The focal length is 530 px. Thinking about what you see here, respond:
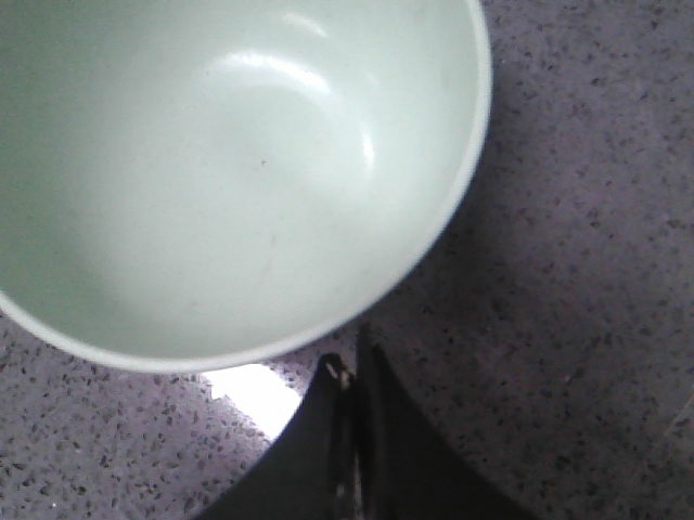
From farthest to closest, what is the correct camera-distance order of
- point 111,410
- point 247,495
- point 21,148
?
point 111,410, point 21,148, point 247,495

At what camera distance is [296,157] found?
0.575 feet

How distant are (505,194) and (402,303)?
0.158 feet

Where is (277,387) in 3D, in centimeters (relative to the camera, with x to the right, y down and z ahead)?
(-2.0, 4.3, 16.4)

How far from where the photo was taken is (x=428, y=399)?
0.16m

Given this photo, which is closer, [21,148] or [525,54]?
[21,148]

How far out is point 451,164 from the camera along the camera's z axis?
119 millimetres

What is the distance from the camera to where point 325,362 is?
107 millimetres

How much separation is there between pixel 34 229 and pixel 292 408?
8.6 cm

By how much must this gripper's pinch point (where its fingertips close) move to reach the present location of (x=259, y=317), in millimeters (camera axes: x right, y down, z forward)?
(-26, -13, 28)

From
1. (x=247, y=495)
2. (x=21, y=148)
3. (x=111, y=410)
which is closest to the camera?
(x=247, y=495)

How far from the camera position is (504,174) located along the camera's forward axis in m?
0.17

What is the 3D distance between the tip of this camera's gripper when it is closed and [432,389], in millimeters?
50

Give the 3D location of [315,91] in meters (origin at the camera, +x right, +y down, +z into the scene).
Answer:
(-0.009, -0.051, 0.176)

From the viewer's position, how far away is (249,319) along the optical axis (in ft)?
0.47

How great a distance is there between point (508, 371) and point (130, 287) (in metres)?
0.11

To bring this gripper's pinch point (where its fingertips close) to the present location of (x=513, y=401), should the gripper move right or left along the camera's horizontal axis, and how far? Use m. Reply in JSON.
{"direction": "right", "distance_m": 0.046}

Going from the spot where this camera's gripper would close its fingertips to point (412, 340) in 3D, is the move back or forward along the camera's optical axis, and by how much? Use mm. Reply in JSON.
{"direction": "forward", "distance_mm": 46}

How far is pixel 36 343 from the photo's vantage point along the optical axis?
0.17 metres

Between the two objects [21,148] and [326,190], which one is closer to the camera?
[21,148]

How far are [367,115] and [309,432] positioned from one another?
113 millimetres

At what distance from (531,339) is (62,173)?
14.5 cm

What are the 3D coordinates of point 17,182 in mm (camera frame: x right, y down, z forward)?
(-85, -17, 140)

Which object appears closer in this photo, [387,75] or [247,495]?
[247,495]

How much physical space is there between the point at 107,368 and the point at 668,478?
16.7 centimetres

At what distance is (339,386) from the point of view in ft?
0.31

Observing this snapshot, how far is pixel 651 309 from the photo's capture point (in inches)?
6.25
